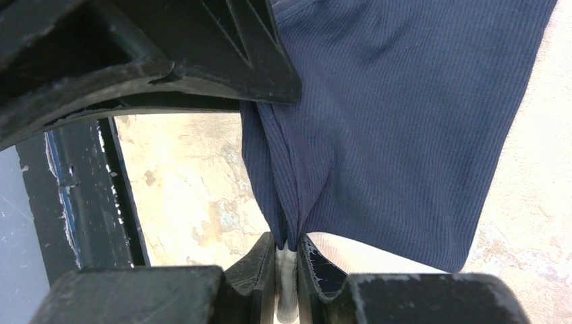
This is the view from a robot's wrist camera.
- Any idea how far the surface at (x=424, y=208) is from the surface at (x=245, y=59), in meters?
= 0.121
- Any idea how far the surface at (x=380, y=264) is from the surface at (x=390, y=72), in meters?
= 0.114
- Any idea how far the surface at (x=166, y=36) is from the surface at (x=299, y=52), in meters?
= 0.091
